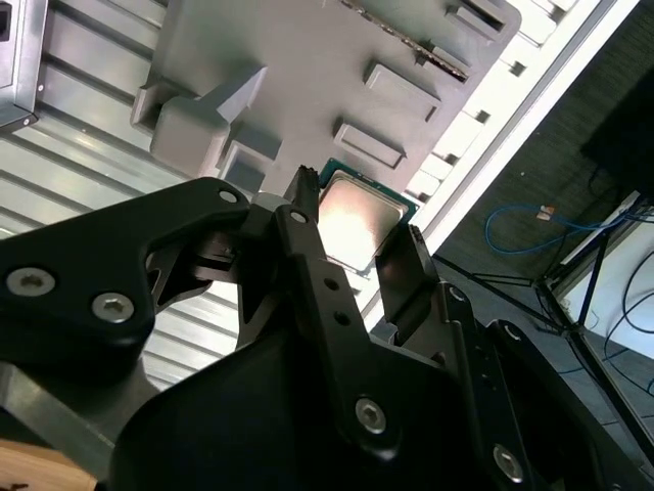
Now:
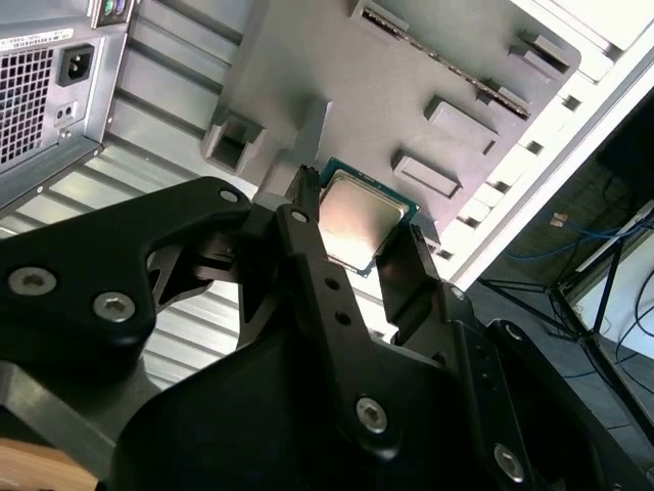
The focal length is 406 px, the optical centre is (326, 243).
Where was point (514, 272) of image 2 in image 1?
[501, 266]
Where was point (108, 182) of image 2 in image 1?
[43, 154]
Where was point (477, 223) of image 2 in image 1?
[428, 198]
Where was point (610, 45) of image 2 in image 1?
[554, 7]
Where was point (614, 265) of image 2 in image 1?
[599, 258]
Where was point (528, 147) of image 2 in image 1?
[476, 117]
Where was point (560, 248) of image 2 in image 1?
[547, 241]
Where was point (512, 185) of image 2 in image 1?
[461, 157]
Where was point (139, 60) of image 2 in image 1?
[65, 23]
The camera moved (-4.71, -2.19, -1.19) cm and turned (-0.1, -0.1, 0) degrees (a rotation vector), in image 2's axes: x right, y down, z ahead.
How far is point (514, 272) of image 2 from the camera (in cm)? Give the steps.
In image 1: (501, 266)
Lens distortion: small
Without the rotation = (501, 266) rotated by (0.1, 0.1, 0) degrees = (502, 265)
Disparity in x = 502 − 514 = -12 px
Pixels from centre = 502 − 326 = 176 px
Depth = (focal length × move right − pixels from centre × move ahead) / disparity = (406 × (-4.71) − 176 × (-1.19)) / (-12) = (-1912.26 − (-209.44)) / (-12) = -1702.82 / (-12) = 141.9 cm
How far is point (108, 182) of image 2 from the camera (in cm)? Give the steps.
In image 1: (43, 154)
Lens distortion: small
Without the rotation = (43, 154) rotated by (0.1, 0.1, 0) degrees = (44, 153)
Disparity in x = 44 − 108 = -64 px
Pixels from centre = 44 − 326 = -282 px
Depth = (focal length × move right − pixels from centre × move ahead) / disparity = (406 × (-4.71) − (-282) × (-1.19)) / (-64) = (-1912.26 − 335.58) / (-64) = -2247.84 / (-64) = 35.1 cm
